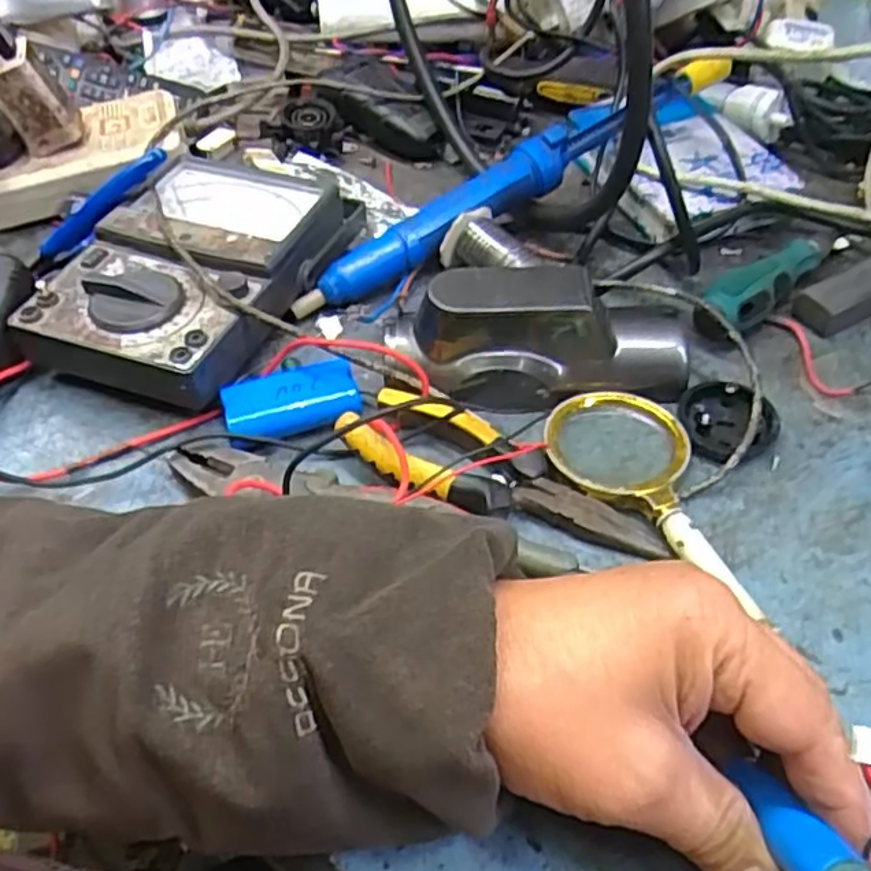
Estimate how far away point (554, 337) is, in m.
0.38
